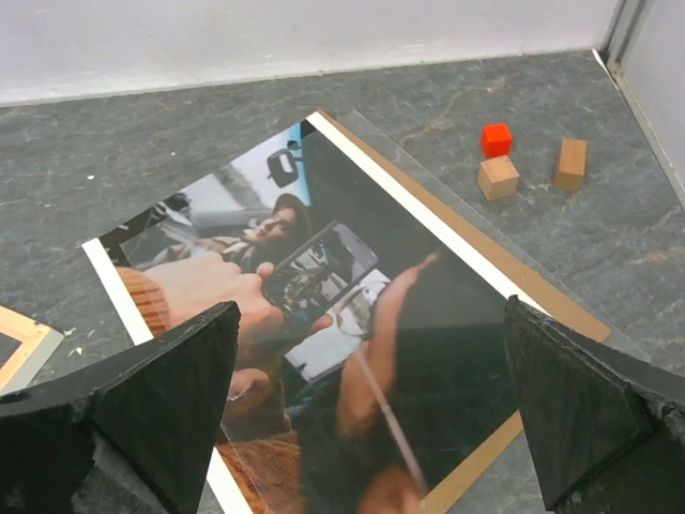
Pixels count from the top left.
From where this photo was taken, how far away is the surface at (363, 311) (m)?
0.416 meters

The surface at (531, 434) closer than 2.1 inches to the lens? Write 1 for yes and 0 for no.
0

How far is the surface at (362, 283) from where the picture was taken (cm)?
43.2 centimeters

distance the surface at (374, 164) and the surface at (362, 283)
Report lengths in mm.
150 millimeters

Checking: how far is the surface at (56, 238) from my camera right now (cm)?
51.6 centimeters

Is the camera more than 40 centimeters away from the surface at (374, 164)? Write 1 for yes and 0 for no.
1

